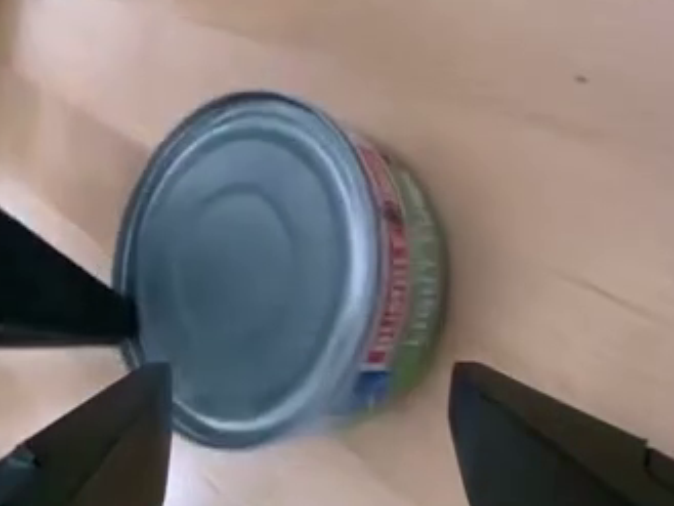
Comparing the spot at pixel 359,214 and the spot at pixel 82,70, the more distant object is the spot at pixel 82,70.
Straight-line distance, the spot at pixel 451,461 to the spot at pixel 101,304: 96 mm.
Of the spot at pixel 181,101 and the spot at pixel 672,101, the more distant from the viewpoint is the spot at pixel 181,101.
Between the spot at pixel 638,134 and the spot at pixel 101,304, the one that lies farther from the camera is the spot at pixel 101,304.
Relative to the camera, the spot at pixel 451,461 sits at a depth of 164 mm.
